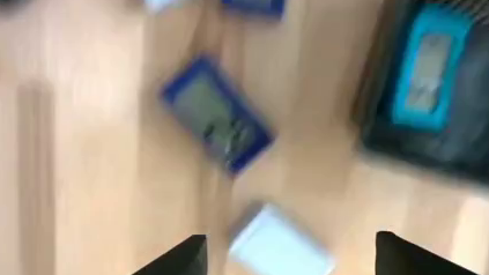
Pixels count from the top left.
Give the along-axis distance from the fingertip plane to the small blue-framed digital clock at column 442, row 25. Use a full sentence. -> The small blue-framed digital clock at column 442, row 25 lies ahead of the gripper tips, along the gripper axis, by 14.1 cm.
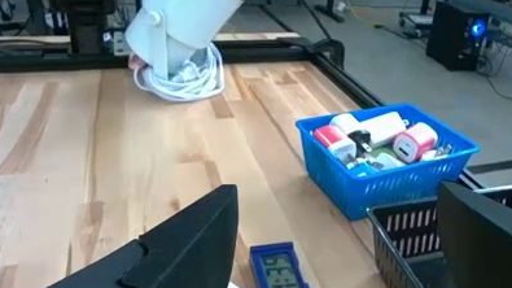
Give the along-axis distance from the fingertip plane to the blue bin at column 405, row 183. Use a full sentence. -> The blue bin at column 405, row 183 lies ahead of the gripper tips, along the gripper axis, by 24.7 cm.
